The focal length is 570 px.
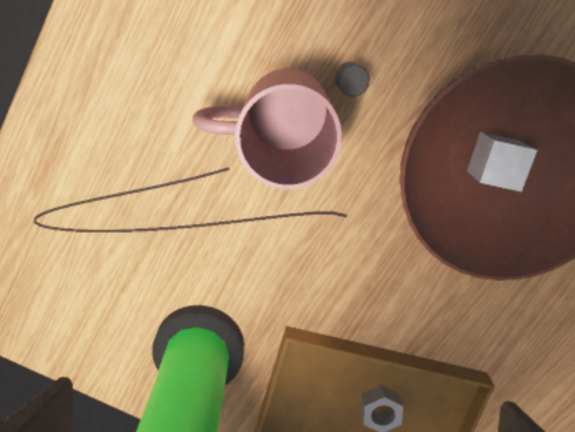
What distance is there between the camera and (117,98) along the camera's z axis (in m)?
0.49

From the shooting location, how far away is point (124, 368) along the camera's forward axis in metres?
0.58

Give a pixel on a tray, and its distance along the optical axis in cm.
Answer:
[348, 369], 58.3 cm

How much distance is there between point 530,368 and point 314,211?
0.919 feet

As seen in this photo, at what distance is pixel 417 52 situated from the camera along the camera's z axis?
0.48m

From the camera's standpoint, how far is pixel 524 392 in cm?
59.7

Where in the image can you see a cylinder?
(352, 79)

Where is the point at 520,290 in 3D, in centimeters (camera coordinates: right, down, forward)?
(22.6, 7.3, 55.8)

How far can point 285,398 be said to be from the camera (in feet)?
1.95

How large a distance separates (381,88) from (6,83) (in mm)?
911

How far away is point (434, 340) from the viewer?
57.6 cm

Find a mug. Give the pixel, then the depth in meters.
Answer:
[281,130], 0.499 meters

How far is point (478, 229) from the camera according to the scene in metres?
0.52

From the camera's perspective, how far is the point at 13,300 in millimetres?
558

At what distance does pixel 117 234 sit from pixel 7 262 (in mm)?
112

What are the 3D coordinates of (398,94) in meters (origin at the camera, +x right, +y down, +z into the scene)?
(0.095, -0.105, 0.494)

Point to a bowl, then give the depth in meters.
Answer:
(557, 182), 0.506 meters

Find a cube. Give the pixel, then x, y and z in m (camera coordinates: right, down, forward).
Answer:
(501, 161), at (0.176, -0.045, 0.473)

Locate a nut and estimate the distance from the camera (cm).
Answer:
[384,417], 59.2 cm

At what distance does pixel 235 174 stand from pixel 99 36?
0.16m
